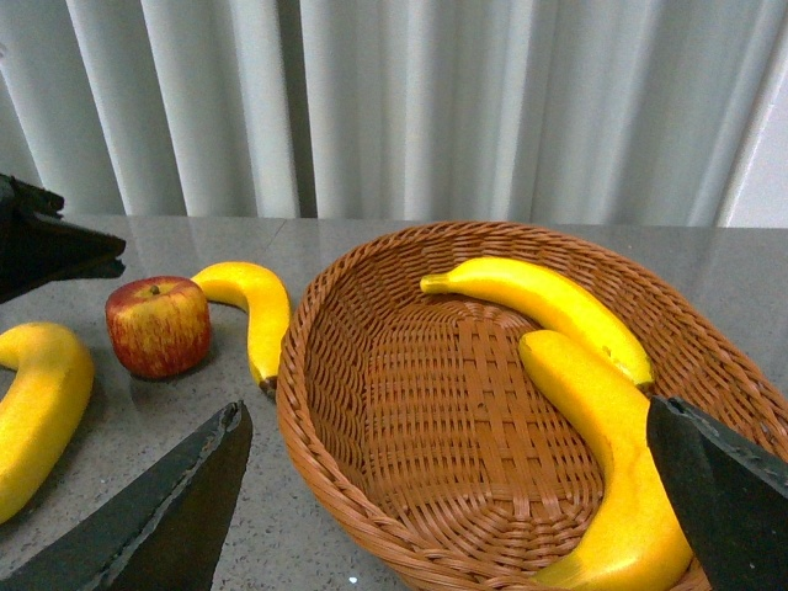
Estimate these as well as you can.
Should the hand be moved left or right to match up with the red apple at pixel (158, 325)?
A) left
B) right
A

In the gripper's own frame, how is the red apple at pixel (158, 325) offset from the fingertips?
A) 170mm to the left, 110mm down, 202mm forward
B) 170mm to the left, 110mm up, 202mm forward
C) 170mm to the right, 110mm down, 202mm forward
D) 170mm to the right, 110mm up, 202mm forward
A

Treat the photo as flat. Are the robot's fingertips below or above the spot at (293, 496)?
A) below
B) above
B

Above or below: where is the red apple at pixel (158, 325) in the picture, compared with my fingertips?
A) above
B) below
A

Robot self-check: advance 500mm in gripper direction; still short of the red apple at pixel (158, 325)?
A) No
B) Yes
A

